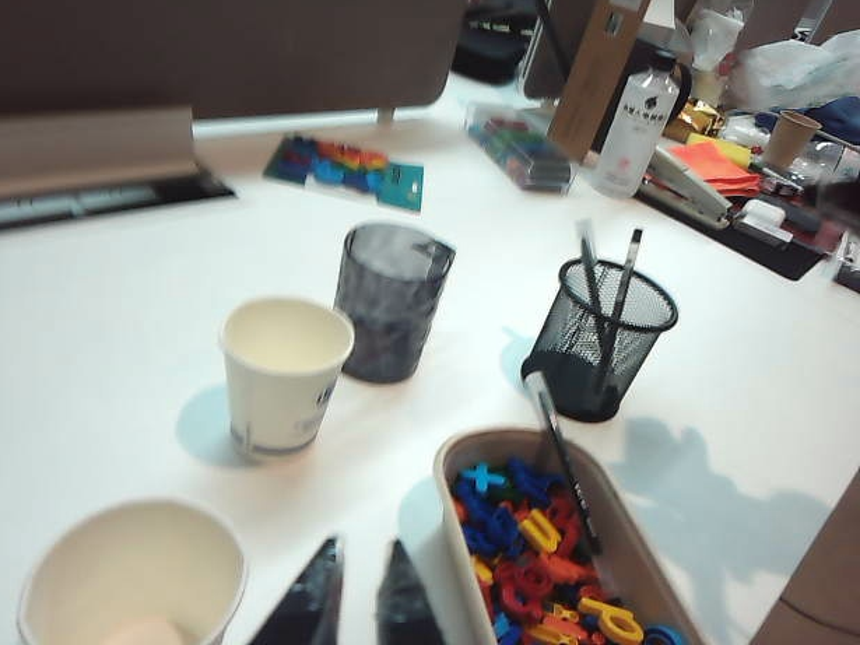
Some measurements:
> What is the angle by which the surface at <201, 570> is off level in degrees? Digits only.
84
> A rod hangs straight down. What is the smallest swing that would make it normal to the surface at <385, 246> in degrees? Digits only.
86
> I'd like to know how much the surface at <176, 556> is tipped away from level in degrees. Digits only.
84
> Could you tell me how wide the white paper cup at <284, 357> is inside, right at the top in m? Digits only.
0.066
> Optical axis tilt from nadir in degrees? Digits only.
55
